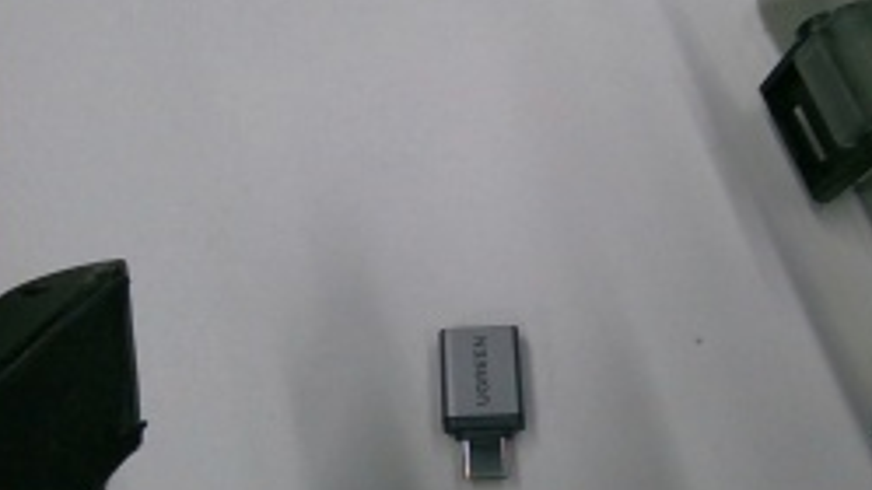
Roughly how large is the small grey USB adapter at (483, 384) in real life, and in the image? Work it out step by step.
Actual span ≈ 2.6 cm
Endpoints: (483, 327), (483, 477)
Apparent span = 477 − 327 = 150 px
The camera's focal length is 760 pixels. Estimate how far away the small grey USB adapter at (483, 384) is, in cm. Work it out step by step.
Distance from the camera = focal length × actual span / apparent span = 760 × 2.6 / 150 = 13.2 cm
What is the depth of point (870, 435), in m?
0.14
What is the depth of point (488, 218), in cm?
15.4
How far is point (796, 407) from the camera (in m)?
0.14
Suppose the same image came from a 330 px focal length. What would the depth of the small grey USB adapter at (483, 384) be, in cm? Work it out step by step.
Distance from the camera = focal length × actual span / apparent span = 330 × 2.6 / 150 = 5.7 cm
